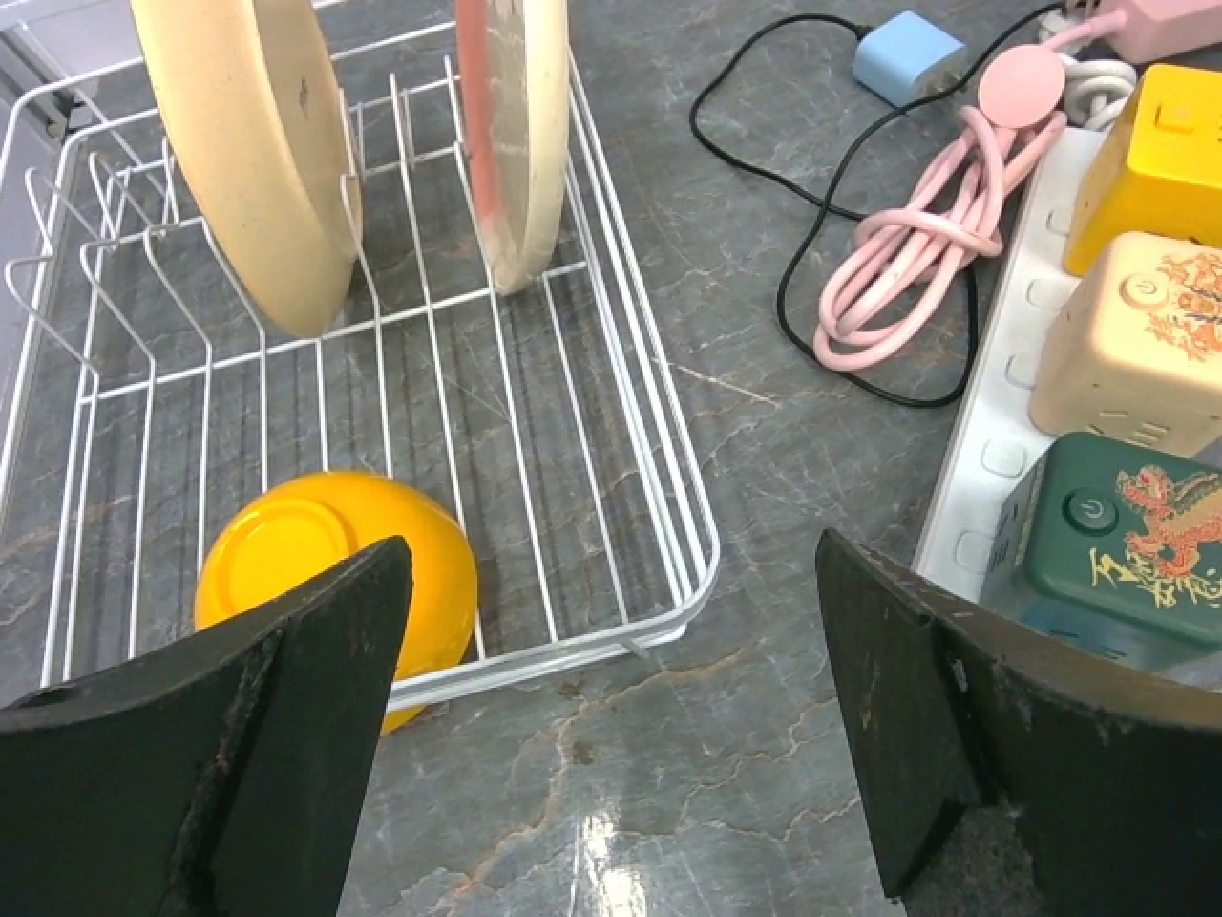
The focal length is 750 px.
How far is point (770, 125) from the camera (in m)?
0.427
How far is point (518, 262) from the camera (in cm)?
31.8
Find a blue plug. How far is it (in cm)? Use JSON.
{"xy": [907, 54], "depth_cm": 40.0}
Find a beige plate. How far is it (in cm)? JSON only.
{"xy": [241, 136], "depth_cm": 25.5}
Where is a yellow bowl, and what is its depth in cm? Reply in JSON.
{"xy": [314, 545], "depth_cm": 26.2}
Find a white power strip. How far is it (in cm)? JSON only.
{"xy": [995, 459], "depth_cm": 29.0}
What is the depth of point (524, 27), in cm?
23.9
